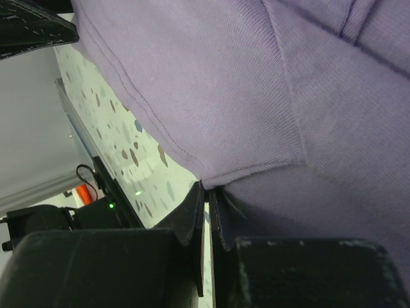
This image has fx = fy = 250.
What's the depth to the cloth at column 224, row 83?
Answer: 92mm
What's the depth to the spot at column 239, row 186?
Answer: 111mm
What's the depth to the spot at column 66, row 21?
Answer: 179mm
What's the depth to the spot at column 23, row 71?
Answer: 441mm
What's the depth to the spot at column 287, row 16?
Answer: 63mm
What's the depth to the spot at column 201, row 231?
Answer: 83mm
